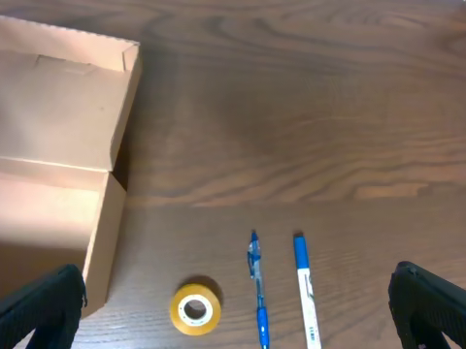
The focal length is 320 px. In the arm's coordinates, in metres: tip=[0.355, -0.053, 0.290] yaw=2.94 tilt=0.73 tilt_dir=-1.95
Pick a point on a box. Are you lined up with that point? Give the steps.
Box: pixel (33, 81)
Going straight down, the gripper lands at: (197, 271)
Offset right in the picture ≈ -0.183 m
Offset up in the picture ≈ 0.191 m
Picture right, in the arm's axes = (cos(yaw), sin(yaw)) = (cos(2.94), sin(2.94)) = (-0.980, 0.200)
Picture up, in the arm's axes = (-sin(yaw), cos(yaw)) = (-0.200, -0.980)
Move = offset right × picture right + offset up × picture up = -0.183 × (-0.980, 0.200) + 0.191 × (-0.200, -0.980) = (0.141, -0.224) m
Goal = tip + move = (0.355, -0.053) + (0.141, -0.224) = (0.496, -0.277) m
Length of the move = √(0.141² + (-0.224)²) = 0.265 m
Lined up (within 0.02 m)? 0.265 ≥ 0.02, so no
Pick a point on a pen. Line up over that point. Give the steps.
Pen: pixel (254, 246)
Going straight down, the gripper lands at: (197, 271)
Offset right in the picture ≈ 0.070 m
Offset up in the picture ≈ 0.031 m
Picture right, in the arm's axes = (cos(yaw), sin(yaw)) = (cos(2.94), sin(2.94)) = (-0.980, 0.200)
Picture up, in the arm's axes = (-sin(yaw), cos(yaw)) = (-0.200, -0.980)
Move = offset right × picture right + offset up × picture up = 0.070 × (-0.980, 0.200) + 0.031 × (-0.200, -0.980) = (-0.075, -0.016) m
Goal = tip + move = (0.355, -0.053) + (-0.075, -0.016) = (0.280, -0.069) m
Length of the move = √((-0.075)² + (-0.016)²) = 0.077 m
Lined up to begin with (within 0.02 m)? 0.077 ≥ 0.02, so no
